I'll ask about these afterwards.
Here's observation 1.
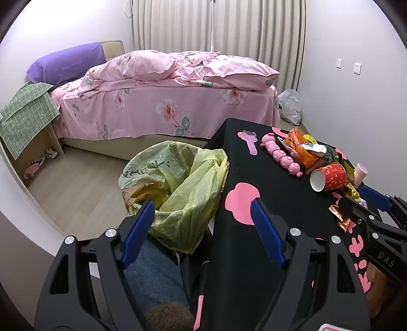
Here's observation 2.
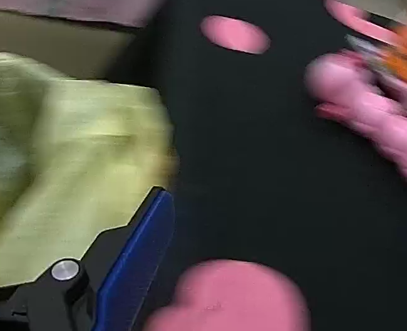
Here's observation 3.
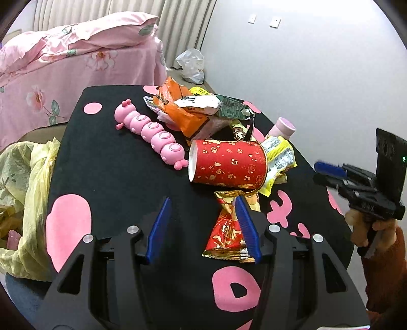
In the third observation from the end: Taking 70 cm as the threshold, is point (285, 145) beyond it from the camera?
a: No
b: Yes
a
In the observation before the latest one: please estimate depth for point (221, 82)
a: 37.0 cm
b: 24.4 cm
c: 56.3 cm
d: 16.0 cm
b
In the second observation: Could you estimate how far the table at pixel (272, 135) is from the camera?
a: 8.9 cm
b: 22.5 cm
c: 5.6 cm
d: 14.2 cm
b
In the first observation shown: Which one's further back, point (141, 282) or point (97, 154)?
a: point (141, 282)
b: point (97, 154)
b
